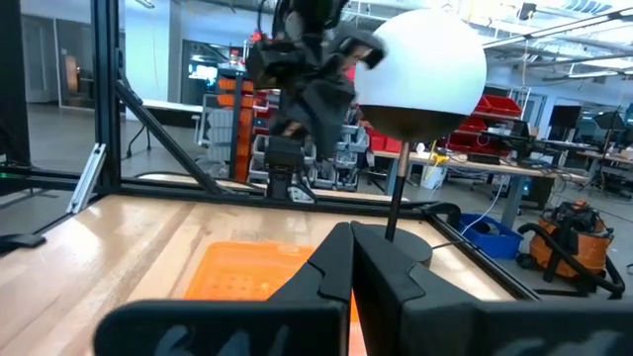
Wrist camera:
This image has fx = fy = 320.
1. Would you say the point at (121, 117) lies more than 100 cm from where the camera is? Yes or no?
no
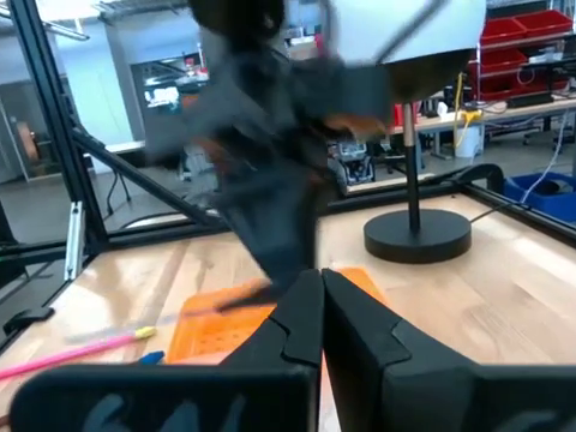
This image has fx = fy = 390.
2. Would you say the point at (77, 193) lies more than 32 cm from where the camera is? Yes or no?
yes
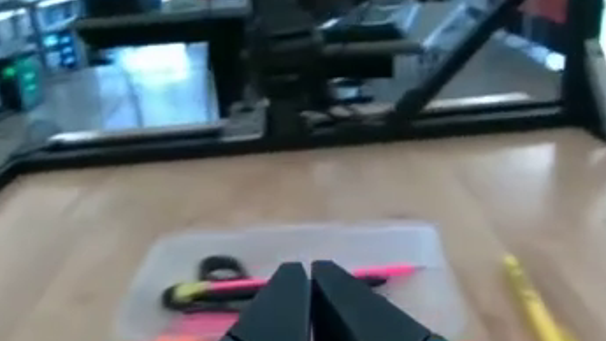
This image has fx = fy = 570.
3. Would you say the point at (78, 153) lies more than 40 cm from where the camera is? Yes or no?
yes
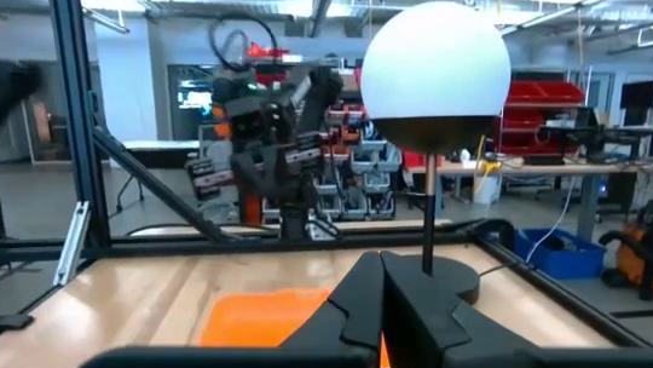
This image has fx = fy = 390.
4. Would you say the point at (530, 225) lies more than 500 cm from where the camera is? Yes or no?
no
